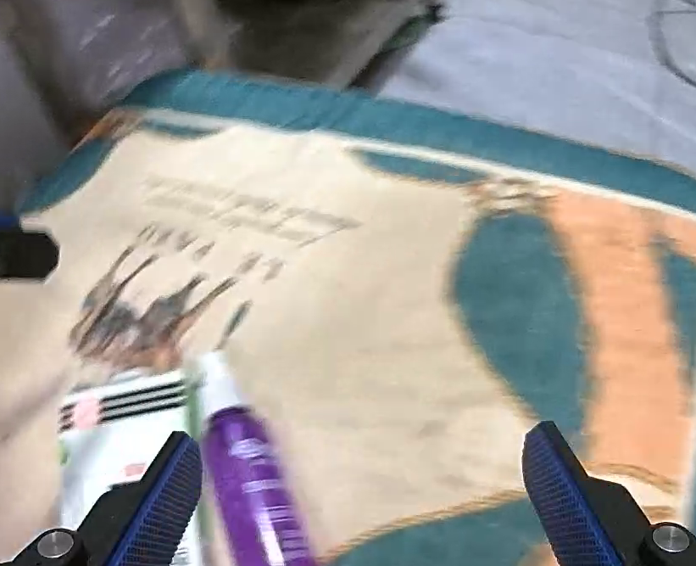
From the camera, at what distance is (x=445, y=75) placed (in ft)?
2.481

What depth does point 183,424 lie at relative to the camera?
0.224 meters

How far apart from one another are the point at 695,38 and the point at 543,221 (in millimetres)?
865

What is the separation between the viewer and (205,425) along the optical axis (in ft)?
0.725

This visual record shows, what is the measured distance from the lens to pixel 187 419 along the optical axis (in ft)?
0.738

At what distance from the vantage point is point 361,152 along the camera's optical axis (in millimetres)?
329

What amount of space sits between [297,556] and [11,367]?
0.228 metres

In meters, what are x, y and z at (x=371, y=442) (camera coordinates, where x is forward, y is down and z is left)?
(0.223, 0.070, -0.010)

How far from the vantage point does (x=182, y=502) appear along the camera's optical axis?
9.6 cm

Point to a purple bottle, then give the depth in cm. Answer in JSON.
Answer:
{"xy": [261, 505], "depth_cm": 18.9}

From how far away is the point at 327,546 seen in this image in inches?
7.80

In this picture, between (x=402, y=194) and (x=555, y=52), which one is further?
(x=555, y=52)

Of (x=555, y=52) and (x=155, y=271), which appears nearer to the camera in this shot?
(x=155, y=271)

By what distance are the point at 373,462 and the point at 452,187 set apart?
16.4cm

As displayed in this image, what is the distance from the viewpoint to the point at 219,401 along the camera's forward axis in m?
0.230

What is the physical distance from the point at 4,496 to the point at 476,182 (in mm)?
329

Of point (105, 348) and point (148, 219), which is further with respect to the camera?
point (148, 219)

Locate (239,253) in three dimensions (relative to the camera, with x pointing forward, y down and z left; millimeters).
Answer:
(301, -18, 63)
